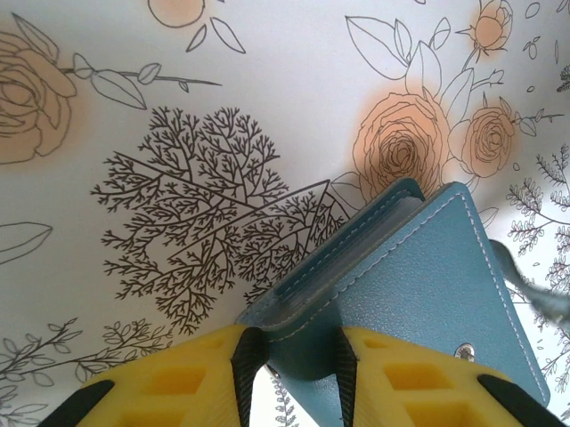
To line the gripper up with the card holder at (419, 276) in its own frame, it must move 0.013 metres up.
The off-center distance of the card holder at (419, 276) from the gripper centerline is 0.035 metres to the right.
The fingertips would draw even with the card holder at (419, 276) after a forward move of 0.011 metres.
